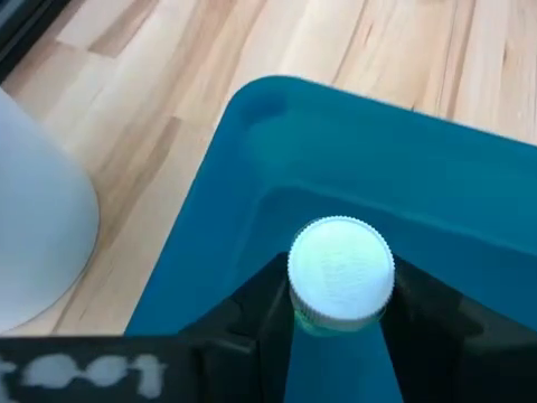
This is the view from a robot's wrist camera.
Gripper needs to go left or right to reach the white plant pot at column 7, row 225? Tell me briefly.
Should be left.
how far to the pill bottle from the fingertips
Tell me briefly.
Roughly 24 millimetres.
